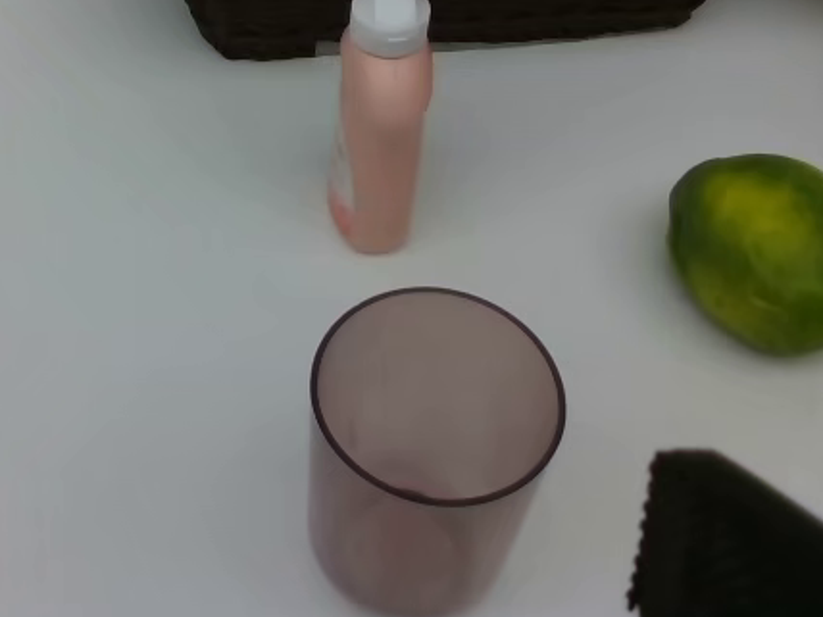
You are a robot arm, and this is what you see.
Which side would I find the fruit located at <758, 237> on relative to my fingers, left or right?
Right
The pink bottle located at <385, 50>, relative to the gripper: left side or right side?
Right
How far must I push the gripper forward so the fingertips line up with the cup located at <437, 394>?
214 mm
